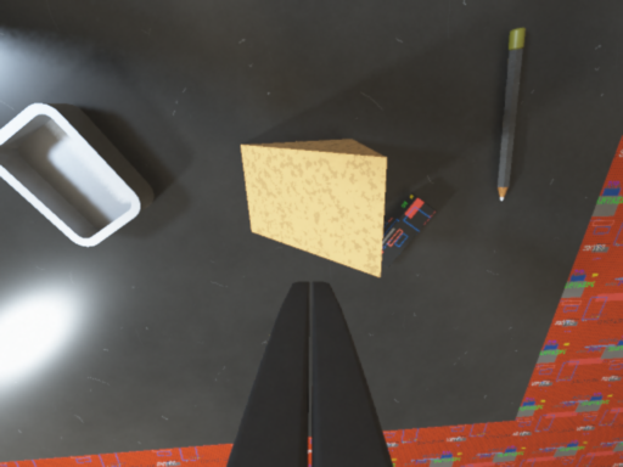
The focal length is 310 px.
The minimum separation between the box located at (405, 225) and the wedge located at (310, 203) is 26 mm.
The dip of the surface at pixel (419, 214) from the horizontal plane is 0 degrees.
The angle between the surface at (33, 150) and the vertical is 90 degrees.
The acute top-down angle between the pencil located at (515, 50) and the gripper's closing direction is 81 degrees.
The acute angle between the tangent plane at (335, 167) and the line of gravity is 44 degrees.
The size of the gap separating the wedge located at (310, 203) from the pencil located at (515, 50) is 121 mm.
